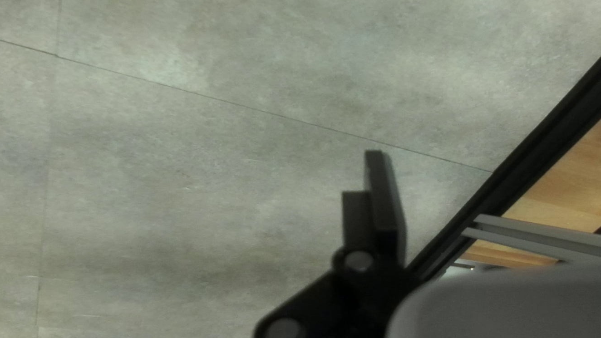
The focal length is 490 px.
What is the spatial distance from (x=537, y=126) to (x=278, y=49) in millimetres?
193

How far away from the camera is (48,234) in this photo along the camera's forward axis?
39.2 cm

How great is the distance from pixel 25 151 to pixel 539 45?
1.082ft

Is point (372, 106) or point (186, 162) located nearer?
point (372, 106)

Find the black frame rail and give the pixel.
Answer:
(568,115)

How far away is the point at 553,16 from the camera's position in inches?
10.75

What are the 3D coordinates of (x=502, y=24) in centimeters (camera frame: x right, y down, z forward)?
(11.9, -8.5, 27.6)

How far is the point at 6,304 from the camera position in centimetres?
45.8

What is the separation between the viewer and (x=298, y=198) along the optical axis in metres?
0.379

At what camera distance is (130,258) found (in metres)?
0.421

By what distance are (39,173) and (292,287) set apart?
9.21 inches

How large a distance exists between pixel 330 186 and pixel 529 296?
0.295 metres

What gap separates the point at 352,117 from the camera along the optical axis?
0.322 metres

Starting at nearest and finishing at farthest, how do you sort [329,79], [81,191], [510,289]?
[510,289] < [329,79] < [81,191]

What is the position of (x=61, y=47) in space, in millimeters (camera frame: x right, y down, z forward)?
(-128, -66, 277)

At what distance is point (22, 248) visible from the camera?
0.403m

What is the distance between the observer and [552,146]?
329 millimetres

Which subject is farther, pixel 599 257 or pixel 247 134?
pixel 247 134
